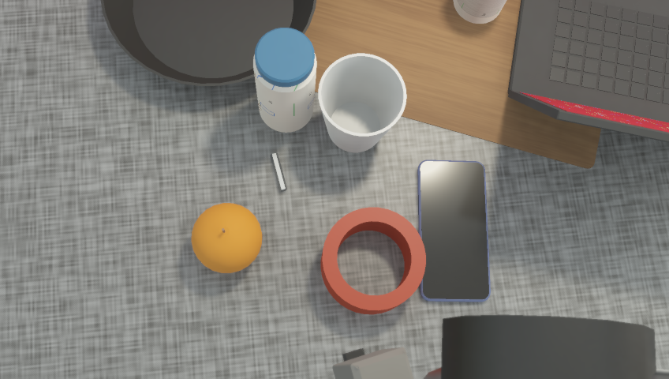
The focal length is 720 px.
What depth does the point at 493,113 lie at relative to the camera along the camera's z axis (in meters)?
0.82

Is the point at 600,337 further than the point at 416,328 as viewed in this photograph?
No

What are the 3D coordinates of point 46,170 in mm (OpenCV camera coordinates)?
(-313, -20, 781)

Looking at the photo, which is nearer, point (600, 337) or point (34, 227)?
point (600, 337)

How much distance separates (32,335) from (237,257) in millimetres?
230

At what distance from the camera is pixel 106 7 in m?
0.79

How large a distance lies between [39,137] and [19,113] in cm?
3.8

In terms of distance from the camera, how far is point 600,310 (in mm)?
775

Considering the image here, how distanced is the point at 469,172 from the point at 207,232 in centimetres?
29.7

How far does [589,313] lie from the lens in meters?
0.77

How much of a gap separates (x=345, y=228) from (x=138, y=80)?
0.971 ft

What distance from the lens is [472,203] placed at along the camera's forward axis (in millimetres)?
789

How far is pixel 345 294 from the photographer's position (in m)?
0.72

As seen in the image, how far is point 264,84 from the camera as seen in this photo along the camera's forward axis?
0.69 metres

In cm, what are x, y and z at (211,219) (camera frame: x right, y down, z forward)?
(-12.3, 3.0, 71.3)

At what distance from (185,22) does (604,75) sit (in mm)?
488

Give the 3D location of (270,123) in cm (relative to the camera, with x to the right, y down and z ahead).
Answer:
(-7.0, -7.2, 78.6)

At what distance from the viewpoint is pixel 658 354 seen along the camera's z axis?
766 mm

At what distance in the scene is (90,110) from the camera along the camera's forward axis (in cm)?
80.1

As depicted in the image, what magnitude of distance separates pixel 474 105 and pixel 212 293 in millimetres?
363
